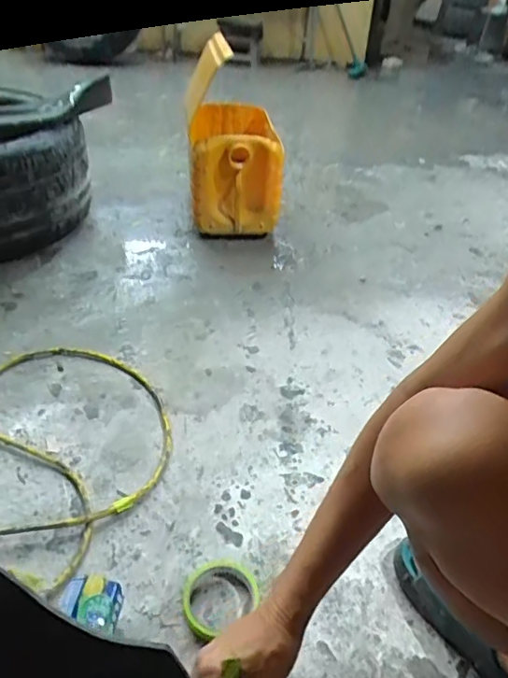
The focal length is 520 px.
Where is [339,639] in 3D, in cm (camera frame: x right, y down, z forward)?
(10.0, 35.3, 61.5)

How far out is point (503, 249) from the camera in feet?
4.588

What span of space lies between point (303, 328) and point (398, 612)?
56.7 cm

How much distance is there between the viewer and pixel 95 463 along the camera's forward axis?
0.779 meters

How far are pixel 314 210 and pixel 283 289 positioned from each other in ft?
1.360

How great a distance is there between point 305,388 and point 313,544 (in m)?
0.478

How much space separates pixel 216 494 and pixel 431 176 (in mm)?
1457

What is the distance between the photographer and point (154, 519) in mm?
715

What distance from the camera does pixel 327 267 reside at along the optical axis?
1.268 meters

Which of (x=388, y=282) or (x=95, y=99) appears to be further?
(x=95, y=99)

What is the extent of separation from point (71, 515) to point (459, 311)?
2.874ft

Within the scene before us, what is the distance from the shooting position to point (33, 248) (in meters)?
1.172

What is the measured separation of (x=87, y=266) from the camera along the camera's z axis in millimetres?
1192

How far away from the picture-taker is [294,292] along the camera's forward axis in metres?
1.173

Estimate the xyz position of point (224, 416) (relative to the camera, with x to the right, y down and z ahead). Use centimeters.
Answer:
(-4.9, 13.0, 87.0)

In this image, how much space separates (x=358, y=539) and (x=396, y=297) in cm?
78.4

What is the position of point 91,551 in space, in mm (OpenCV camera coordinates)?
(-207, 270, 664)

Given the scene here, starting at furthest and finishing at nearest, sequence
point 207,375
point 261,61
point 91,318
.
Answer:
point 261,61, point 91,318, point 207,375

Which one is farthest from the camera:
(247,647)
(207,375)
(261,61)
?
(261,61)

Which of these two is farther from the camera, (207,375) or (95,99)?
(95,99)

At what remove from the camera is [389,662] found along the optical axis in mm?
599

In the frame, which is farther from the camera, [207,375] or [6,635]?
[207,375]

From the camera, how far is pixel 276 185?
4.084ft
